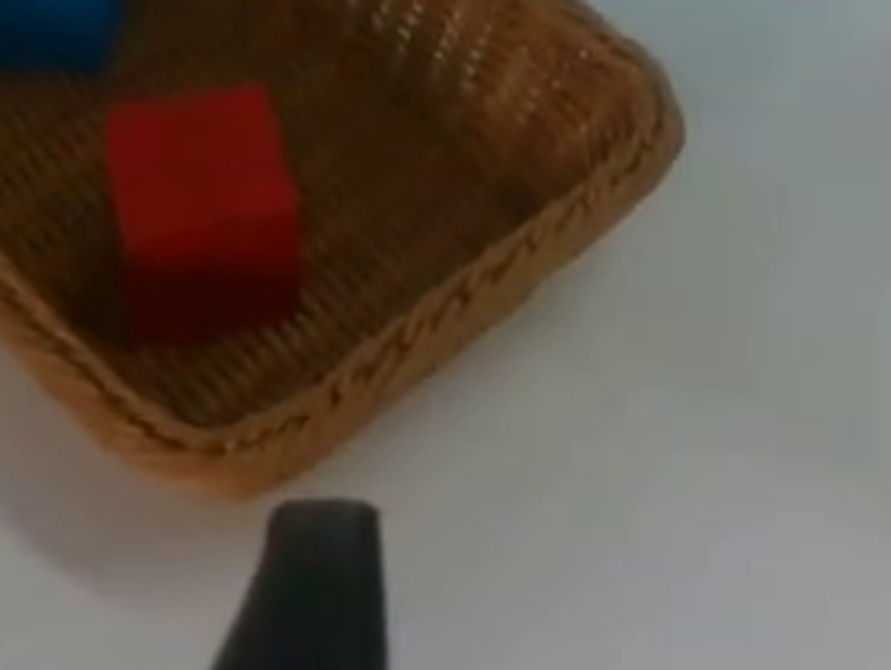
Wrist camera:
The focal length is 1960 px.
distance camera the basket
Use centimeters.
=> 61.1
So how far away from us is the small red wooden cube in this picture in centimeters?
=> 54.5
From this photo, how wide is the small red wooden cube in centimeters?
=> 4.9
